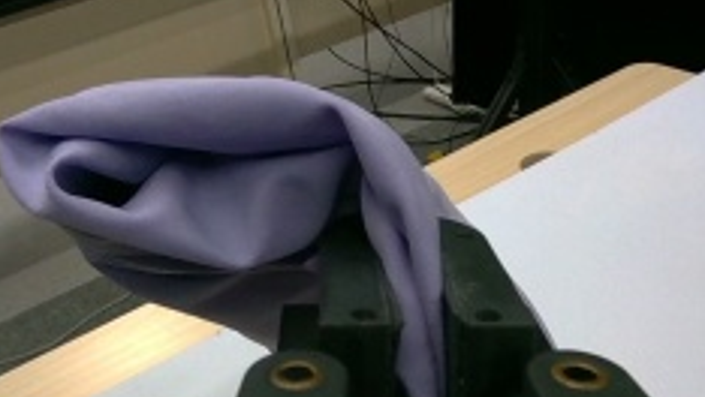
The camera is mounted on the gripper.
Q: Would you say the cloth @ (218, 187) or the surface at (134, 31) is farther from the camera? Tell me briefly.
A: Probably the surface at (134, 31).
Q: What is the distance between the camera and the surface at (88, 224)? Tell me briefly.
A: Around 9.9 centimetres.
Q: How much distance separates the camera from the surface at (592, 67)? Tell me briefly.
A: Roughly 157.0 centimetres.
Q: Need depth of the surface at (676, 239) from the camera. Tell me briefly.
A: 48.9 centimetres, roughly.
